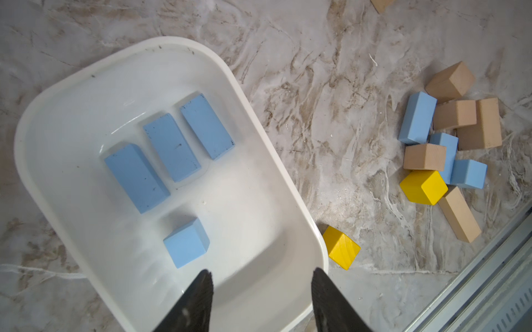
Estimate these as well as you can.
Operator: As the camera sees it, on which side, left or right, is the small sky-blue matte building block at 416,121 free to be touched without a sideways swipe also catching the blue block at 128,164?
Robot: right
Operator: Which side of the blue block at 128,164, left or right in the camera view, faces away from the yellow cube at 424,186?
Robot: left
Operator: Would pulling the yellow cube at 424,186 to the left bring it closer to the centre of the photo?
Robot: yes
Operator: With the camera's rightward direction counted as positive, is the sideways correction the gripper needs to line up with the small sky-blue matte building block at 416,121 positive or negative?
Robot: positive
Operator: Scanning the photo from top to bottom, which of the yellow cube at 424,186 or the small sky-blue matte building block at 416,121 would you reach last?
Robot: the yellow cube
